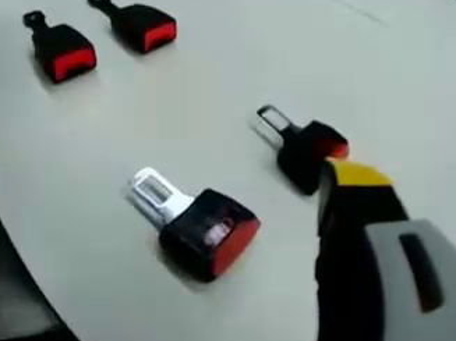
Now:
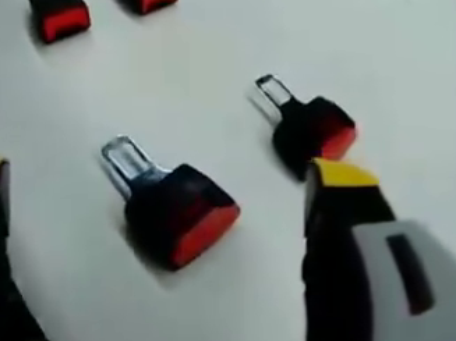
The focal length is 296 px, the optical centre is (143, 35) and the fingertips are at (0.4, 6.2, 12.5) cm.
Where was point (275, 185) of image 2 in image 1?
[286, 202]
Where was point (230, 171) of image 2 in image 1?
[244, 192]
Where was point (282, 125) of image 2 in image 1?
[284, 149]
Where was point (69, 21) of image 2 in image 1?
[75, 61]
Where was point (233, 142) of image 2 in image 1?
[241, 168]
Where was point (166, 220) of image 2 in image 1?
[200, 238]
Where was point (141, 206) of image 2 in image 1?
[173, 230]
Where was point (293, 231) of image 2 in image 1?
[306, 237]
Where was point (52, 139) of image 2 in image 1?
[77, 177]
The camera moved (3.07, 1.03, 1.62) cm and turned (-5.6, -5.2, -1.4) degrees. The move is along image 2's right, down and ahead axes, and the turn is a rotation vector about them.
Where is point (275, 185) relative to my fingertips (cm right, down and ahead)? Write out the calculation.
Same point in image 1: (286, 202)
Lens distortion: too large to triangulate
Depth by eye ≈ 15.9 cm
Right of the camera ≈ 8.5 cm
Down from the camera ≈ 9.8 cm
Offset = (right, down, depth) − fingertips = (8.5, 9.8, 15.9) − (0.4, 6.2, 12.5) = (8.1, 3.6, 3.4) cm
Between the fingers? no
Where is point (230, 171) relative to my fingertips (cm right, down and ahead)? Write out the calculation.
Same point in image 1: (244, 192)
Lens distortion: too large to triangulate
Depth by eye ≈ 17.0 cm
Right of the camera ≈ 5.6 cm
Down from the camera ≈ 8.8 cm
Offset = (right, down, depth) − fingertips = (5.6, 8.8, 17.0) − (0.4, 6.2, 12.5) = (5.2, 2.6, 4.5) cm
Between the fingers? no
